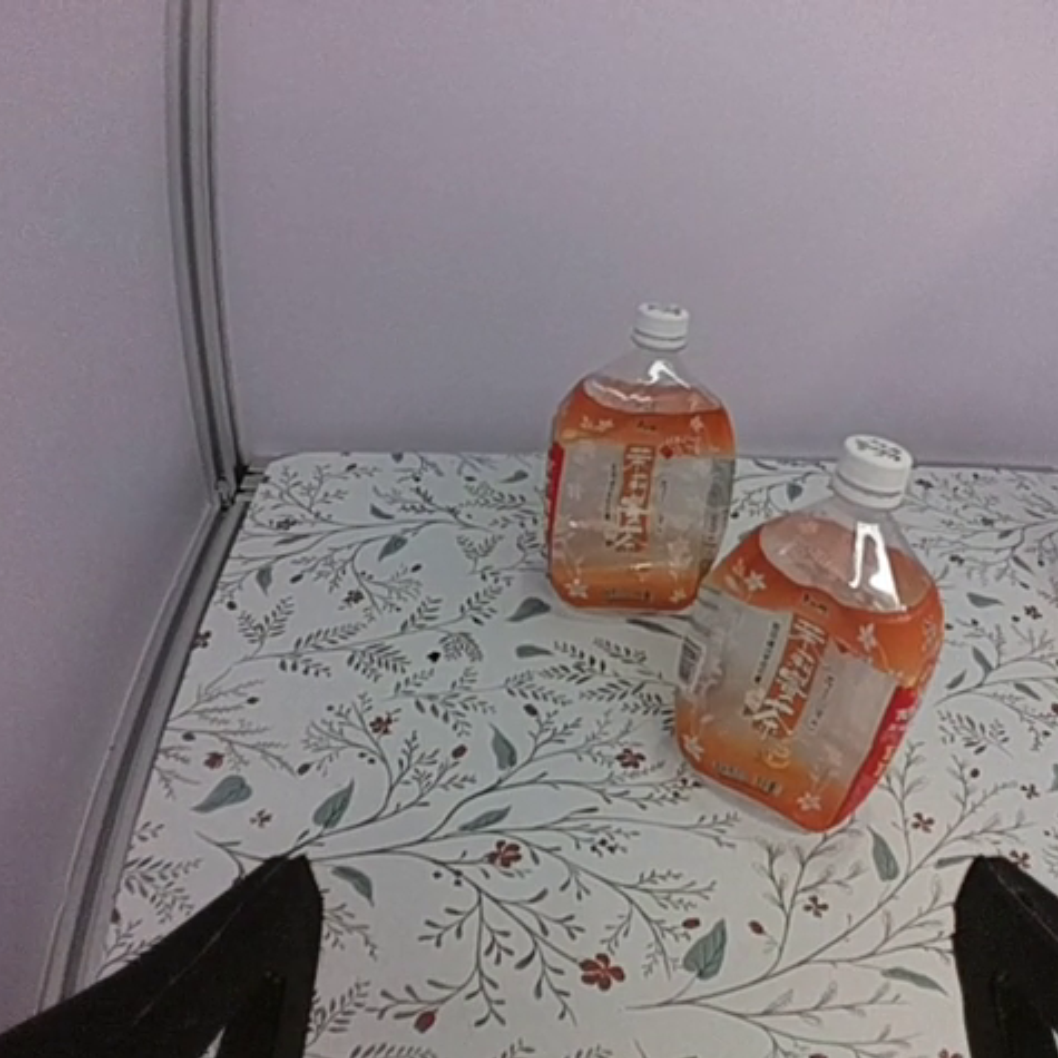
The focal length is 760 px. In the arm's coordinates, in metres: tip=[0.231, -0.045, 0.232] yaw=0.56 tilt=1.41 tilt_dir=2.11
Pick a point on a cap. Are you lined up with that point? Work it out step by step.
Cap: at (872, 473)
Spot straight below the gripper: below the picture
Offset right in the picture ≈ 0.097 m
Offset up in the picture ≈ 0.198 m
Picture right, in the arm's axes = (cos(yaw), sin(yaw)) = (cos(0.56), sin(0.56)) = (0.847, 0.531)
Picture up, in the arm's axes = (-sin(yaw), cos(yaw)) = (-0.531, 0.847)
Move = offset right × picture right + offset up × picture up = 0.097 × (0.847, 0.531) + 0.198 × (-0.531, 0.847) = (-0.023, 0.219) m
New position = tip + move = (0.231, -0.045) + (-0.023, 0.219) = (0.208, 0.174) m
Distance to move = √((-0.023)² + 0.219²) = 0.220 m
Lined up (within 0.02 m)? 0.220 ≥ 0.02, so no
